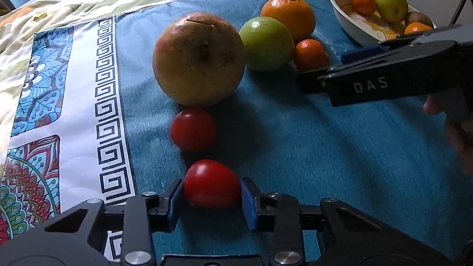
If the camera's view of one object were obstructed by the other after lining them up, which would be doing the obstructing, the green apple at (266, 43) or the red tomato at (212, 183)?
The red tomato.
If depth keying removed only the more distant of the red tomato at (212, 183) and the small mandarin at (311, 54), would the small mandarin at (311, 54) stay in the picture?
No.
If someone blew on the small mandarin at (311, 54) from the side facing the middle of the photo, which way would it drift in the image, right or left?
Right.
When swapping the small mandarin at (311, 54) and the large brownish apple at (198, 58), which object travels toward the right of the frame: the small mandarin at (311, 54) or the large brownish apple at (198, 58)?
The large brownish apple.
